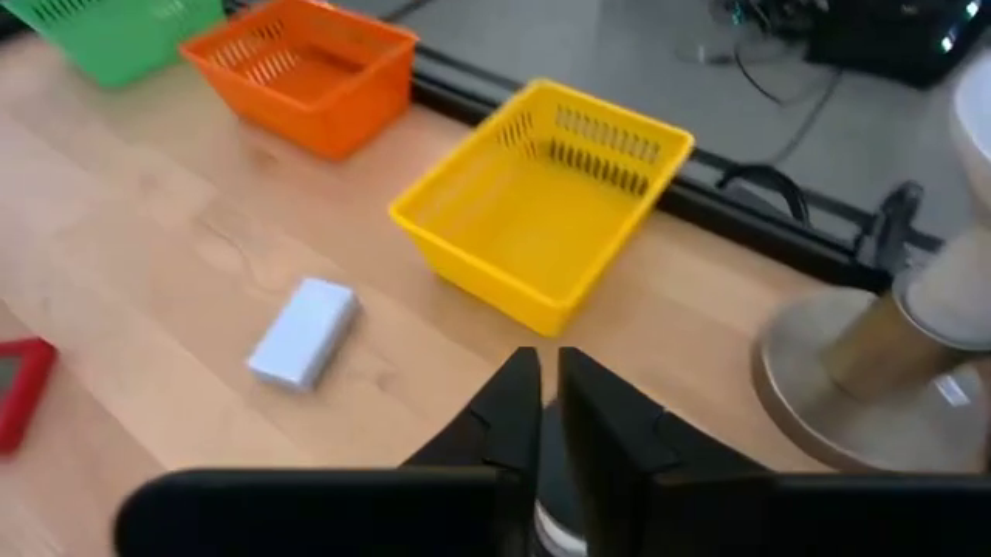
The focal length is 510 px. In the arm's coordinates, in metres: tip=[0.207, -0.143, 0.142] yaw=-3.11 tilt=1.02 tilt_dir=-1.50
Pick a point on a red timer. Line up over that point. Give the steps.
Red timer: pixel (25, 355)
Where the gripper would land: (551, 531)
Error right in the image: about -0.283 m
Error up in the image: about 0.086 m
Image right, in the arm's axes = (cos(yaw), sin(yaw)) = (cos(-3.11), sin(-3.11)) = (-1.000, -0.032)
Image up, in the arm's axes = (-sin(yaw), cos(yaw)) = (0.032, -1.000)
Move = error right * image right + error up * image up = -0.283 * (-1.000, -0.032) + 0.086 * (0.032, -1.000) = (0.286, -0.077) m
Goal = tip + move = (0.207, -0.143) + (0.286, -0.077) = (0.493, -0.220) m
Length of the move = sqrt(0.286^2 + (-0.077)^2) = 0.296 m
Lined up to begin with (within 0.02 m)? 0.296 >= 0.02, so no
